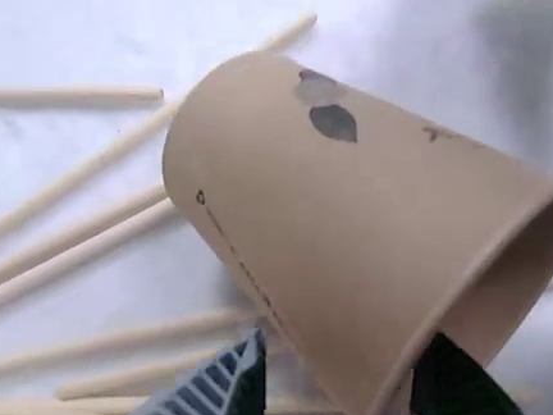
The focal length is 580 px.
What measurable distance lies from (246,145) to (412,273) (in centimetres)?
5.3

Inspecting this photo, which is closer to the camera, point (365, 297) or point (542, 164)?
point (365, 297)

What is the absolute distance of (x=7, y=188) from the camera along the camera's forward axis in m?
0.22

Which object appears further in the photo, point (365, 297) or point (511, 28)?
point (511, 28)

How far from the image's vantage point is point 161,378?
182mm

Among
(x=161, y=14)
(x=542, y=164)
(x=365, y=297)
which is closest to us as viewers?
(x=365, y=297)

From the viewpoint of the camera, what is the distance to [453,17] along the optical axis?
200mm

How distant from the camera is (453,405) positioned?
10.0 centimetres

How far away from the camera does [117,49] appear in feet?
0.73

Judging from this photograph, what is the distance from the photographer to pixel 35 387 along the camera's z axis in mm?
189

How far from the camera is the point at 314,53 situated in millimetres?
206

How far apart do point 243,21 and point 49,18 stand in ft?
0.26

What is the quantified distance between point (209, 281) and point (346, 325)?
0.09 metres

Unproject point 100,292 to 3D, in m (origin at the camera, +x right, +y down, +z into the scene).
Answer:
(-0.059, 0.029, 0.196)

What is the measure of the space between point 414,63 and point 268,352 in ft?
0.35

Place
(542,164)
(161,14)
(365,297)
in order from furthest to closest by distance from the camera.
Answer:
(161,14) → (542,164) → (365,297)

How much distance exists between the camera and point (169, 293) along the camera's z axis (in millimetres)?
191

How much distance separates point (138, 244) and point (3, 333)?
0.06 meters

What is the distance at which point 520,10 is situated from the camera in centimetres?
19.8

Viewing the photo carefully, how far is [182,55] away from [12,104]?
0.223 feet

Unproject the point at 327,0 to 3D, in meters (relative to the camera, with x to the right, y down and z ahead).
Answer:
(0.018, -0.073, 0.210)

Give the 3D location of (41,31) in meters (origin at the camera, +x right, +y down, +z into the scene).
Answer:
(-0.091, -0.068, 0.234)
